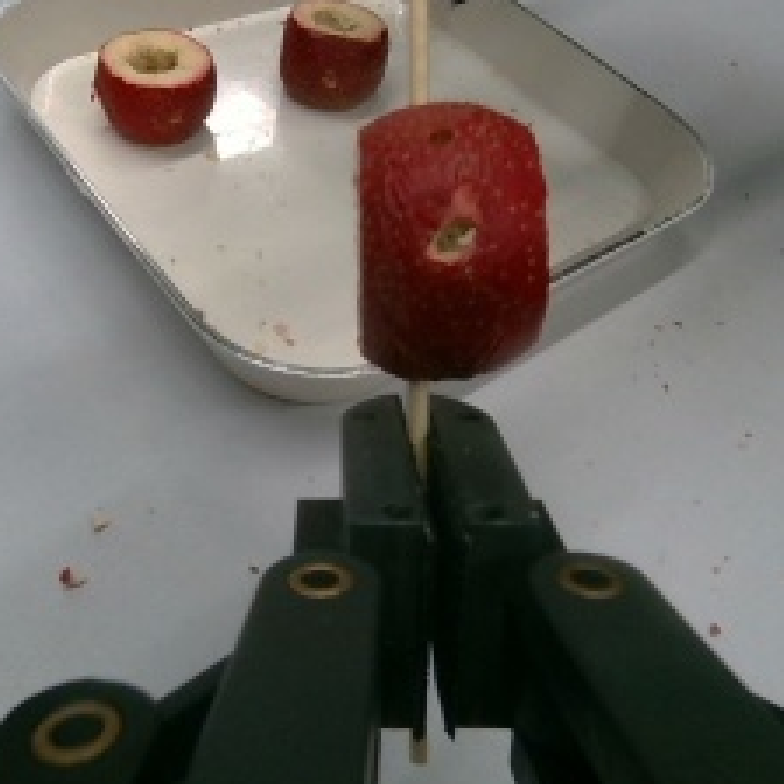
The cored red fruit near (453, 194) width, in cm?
1.8 cm
